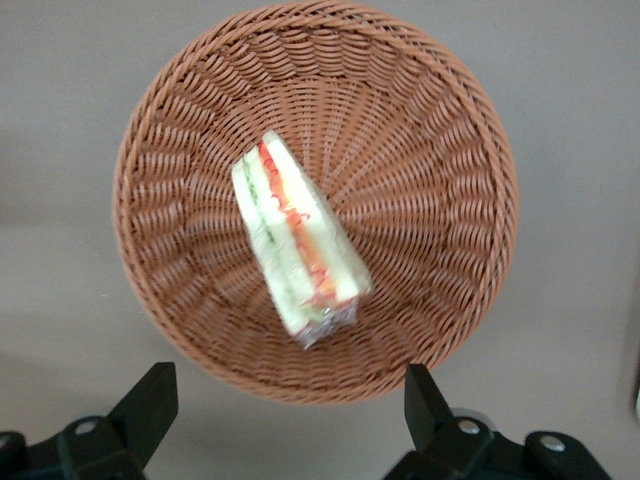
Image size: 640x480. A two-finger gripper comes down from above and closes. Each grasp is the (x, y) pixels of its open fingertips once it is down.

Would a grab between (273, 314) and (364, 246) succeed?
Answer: Yes

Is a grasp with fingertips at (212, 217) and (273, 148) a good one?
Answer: No

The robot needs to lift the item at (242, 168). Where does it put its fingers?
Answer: [[260, 285], [347, 230]]

